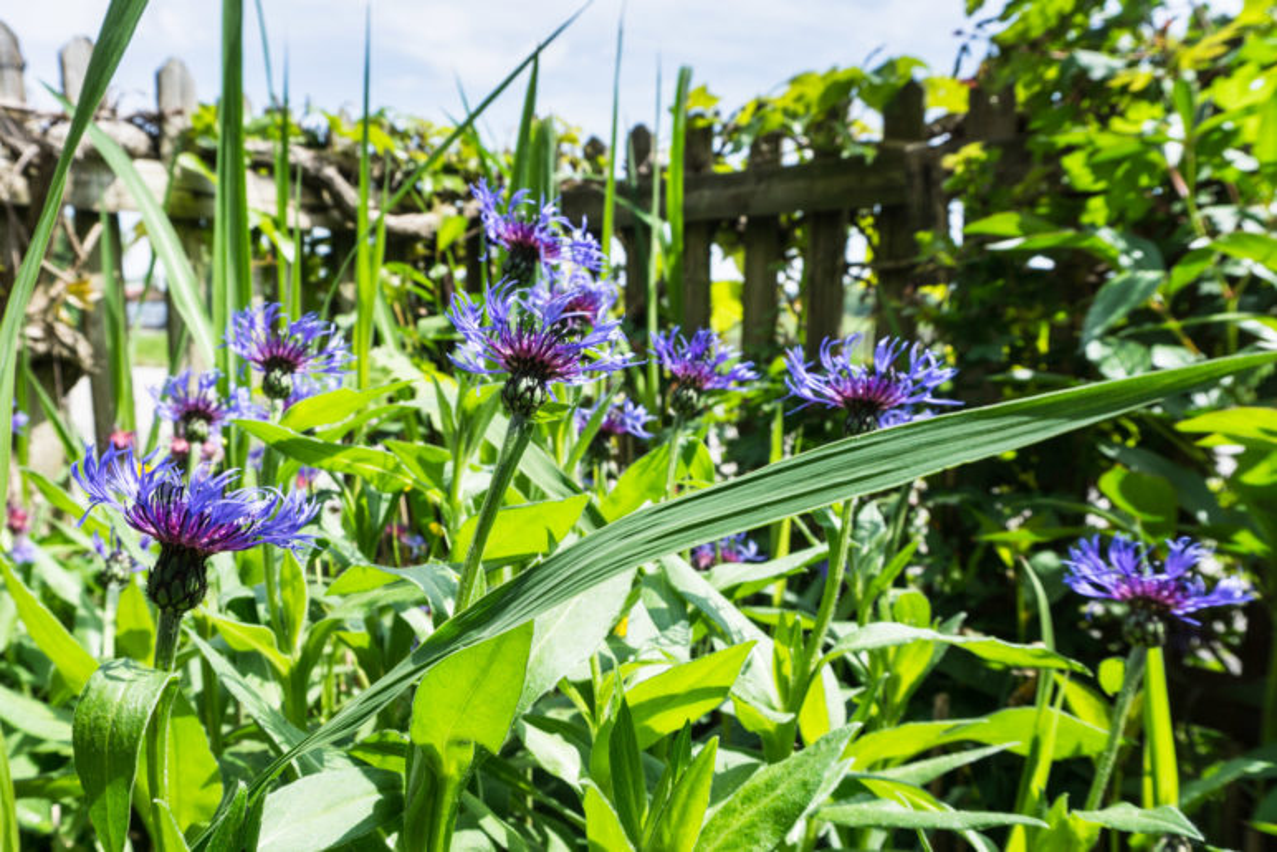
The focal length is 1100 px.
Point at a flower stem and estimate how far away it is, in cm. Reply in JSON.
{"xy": [492, 508], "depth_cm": 31.8}
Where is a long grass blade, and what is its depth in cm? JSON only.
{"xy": [756, 510], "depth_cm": 27.2}
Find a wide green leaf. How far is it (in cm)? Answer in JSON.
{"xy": [951, 639], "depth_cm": 40.9}
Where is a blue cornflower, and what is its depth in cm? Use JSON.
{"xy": [191, 516], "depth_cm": 31.6}
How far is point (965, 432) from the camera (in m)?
0.268
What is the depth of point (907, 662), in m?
0.475
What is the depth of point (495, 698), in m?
0.299
